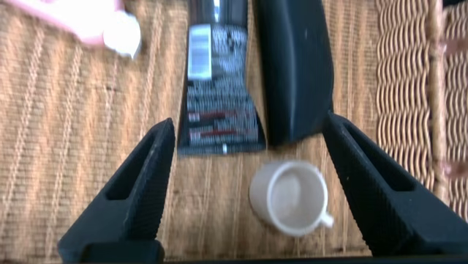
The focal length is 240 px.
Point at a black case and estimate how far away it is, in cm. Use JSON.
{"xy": [293, 66], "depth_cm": 19.4}
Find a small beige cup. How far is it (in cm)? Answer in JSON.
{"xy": [288, 198], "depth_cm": 21.0}
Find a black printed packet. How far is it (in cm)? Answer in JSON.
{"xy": [216, 110], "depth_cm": 19.2}
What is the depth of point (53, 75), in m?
0.183
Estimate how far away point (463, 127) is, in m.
0.191
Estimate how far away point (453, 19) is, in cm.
28.6
